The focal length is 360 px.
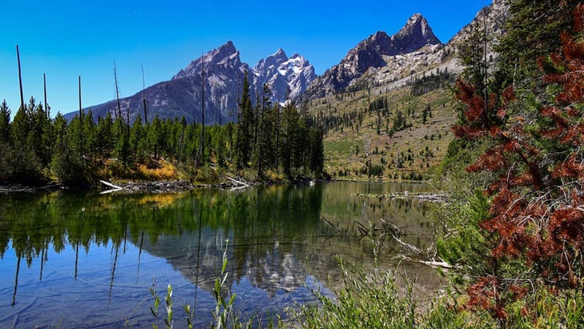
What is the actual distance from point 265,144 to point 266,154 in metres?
2.43

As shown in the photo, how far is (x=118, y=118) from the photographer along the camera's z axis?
65250mm

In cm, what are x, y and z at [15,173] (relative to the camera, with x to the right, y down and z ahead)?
(-2954, 94, 3884)

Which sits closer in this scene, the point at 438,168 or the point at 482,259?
the point at 482,259

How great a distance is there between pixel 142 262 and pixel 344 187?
175 feet

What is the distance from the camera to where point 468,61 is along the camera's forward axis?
29062mm

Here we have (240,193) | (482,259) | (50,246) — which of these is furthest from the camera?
(240,193)

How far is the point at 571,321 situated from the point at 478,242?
3829 millimetres

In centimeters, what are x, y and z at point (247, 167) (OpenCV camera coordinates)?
(-786, 57, 6431)

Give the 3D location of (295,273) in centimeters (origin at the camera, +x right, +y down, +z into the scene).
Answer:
(12, 365, 1218)

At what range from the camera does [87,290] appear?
32.7 ft

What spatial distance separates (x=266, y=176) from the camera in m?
63.1

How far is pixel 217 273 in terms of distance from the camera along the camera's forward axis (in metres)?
11.8

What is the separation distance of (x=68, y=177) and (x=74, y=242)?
1234 inches

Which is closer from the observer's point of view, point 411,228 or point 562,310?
point 562,310

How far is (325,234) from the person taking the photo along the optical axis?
63.6 ft

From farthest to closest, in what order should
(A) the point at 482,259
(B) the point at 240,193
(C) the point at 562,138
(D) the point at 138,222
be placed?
(B) the point at 240,193
(D) the point at 138,222
(A) the point at 482,259
(C) the point at 562,138

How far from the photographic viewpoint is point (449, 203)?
46.3 feet

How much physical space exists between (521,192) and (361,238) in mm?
11698

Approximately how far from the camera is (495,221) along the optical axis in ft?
15.9

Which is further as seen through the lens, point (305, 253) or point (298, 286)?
point (305, 253)

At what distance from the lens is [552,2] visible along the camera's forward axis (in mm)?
16312

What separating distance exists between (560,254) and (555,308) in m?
0.90
